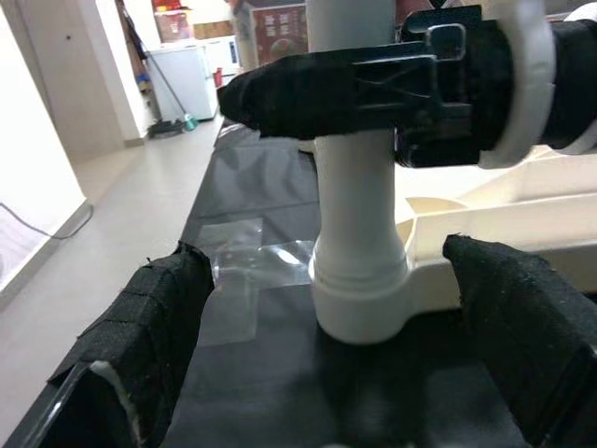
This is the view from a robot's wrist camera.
Operator: Which of the two, the spot at pixel (276, 274) or the spot at pixel (442, 357), is further from the camera? Answer in a sentence.
Robot: It would be the spot at pixel (276, 274).
Operator: From where this photo was taken, how far away is the spot at pixel (303, 376), in cm? A rough figure will do. Tell me briefly.
Robot: Roughly 18 centimeters.
Operator: Quick check: how far is the spot at pixel (303, 307) from the spot at pixel (484, 66), in cm? A rough figure will do. Tell me briefly.
Robot: Around 16 centimeters.
Operator: How far off is the spot at pixel (276, 274) from the spot at pixel (442, 357), in cm? A rough figure will do. Answer in a sentence.
Robot: I'd say 12 centimeters.
Operator: Work out whether the spot at pixel (484, 66) or the spot at pixel (422, 407) is the more distant one. Answer in a sentence.
Robot: It would be the spot at pixel (422, 407).
Operator: When you look at this picture and think about how far things are from the camera, which would you say is nearer, the spot at pixel (393, 194) or the spot at pixel (303, 307)? Answer in a sentence.
Robot: It's the spot at pixel (393, 194).
